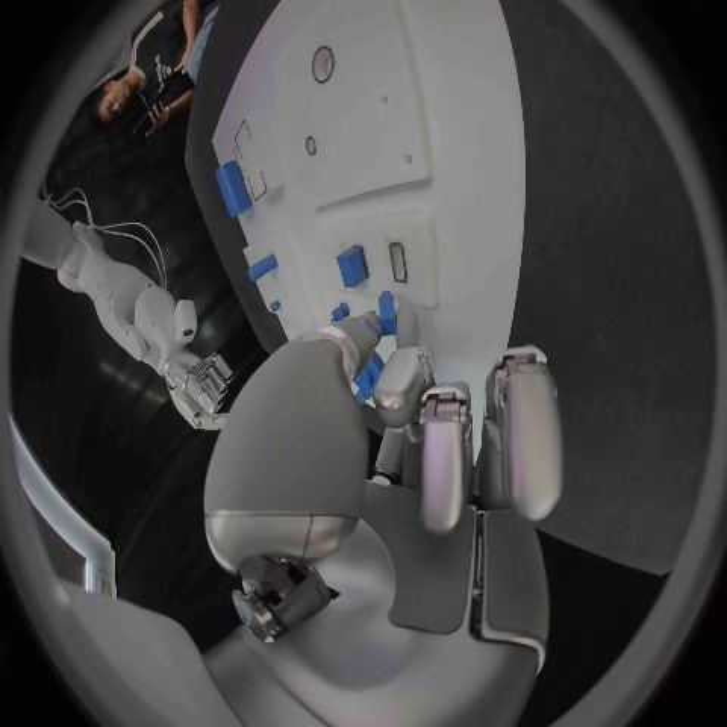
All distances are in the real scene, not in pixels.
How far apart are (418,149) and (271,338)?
505 mm

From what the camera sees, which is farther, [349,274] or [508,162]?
[349,274]

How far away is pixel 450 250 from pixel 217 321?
1289 millimetres

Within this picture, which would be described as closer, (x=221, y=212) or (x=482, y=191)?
(x=482, y=191)

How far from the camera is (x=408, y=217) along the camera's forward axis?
0.112 meters

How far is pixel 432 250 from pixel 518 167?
6.4cm

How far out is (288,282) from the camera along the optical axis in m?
0.250

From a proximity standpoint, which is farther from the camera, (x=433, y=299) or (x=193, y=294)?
(x=193, y=294)

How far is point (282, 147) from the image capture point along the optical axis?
14.2cm

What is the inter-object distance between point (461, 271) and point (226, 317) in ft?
4.266

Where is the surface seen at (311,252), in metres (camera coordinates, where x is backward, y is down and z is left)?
(-0.203, -0.096, 0.059)

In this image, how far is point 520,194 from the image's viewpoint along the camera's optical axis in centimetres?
7.0

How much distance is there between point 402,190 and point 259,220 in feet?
0.726

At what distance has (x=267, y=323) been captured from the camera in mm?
459

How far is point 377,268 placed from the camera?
14.9cm

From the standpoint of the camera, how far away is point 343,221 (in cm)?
14.9

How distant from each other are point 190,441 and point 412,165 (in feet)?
4.137

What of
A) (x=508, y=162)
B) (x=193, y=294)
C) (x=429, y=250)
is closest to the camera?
(x=508, y=162)

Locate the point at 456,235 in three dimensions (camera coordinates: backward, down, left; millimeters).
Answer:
(-104, -60, -52)

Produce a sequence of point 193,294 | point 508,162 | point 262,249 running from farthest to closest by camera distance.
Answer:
point 193,294, point 262,249, point 508,162

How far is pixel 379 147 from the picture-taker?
0.311ft

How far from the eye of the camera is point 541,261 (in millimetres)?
79

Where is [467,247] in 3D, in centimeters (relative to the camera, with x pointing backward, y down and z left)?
(-10.4, -5.4, -5.9)
